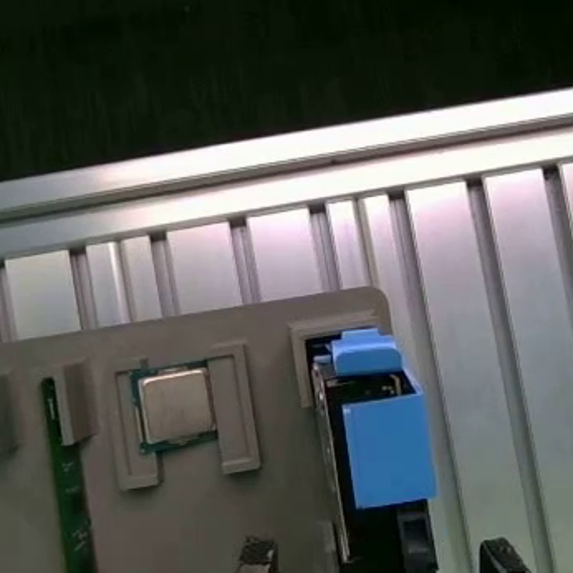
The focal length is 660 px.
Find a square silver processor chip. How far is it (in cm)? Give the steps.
Pixel: (174, 396)
Opposite edges: (171, 371), (180, 442)
Apparent span = sqrt((180 - 171)^2 + (442 - 371)^2) = 72 px
Real span ≈ 3.3 cm
Depth = focal length * real span / apparent span = 660 * 3.3 / 72 = 30.2 cm
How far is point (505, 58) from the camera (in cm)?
114.5
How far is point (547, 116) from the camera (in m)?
0.328
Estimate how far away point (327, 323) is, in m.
0.303
